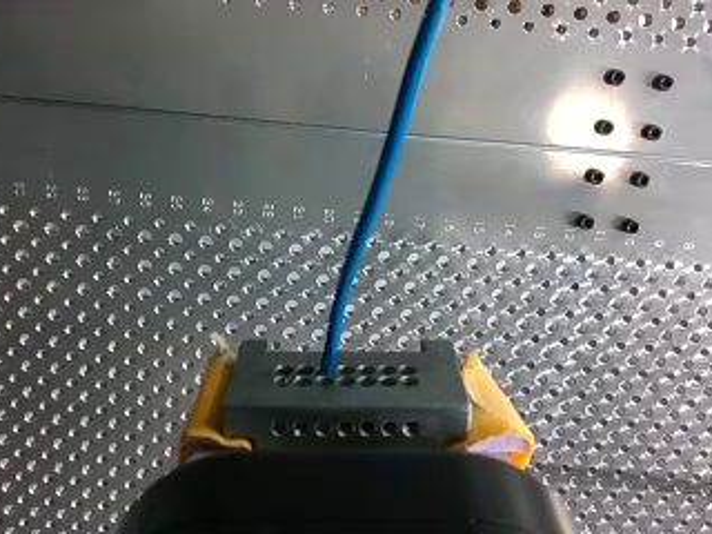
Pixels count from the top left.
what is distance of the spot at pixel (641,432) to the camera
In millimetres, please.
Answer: The camera is 494 mm from the spot at pixel (641,432).
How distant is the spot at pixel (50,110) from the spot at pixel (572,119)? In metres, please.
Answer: I'd say 0.326 m.
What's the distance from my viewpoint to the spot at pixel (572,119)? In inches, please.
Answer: 16.9 in from the camera.
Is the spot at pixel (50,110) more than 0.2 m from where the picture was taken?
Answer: Yes.
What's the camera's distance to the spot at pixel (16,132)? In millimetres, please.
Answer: The depth is 418 mm.
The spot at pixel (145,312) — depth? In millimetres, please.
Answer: About 454 mm.
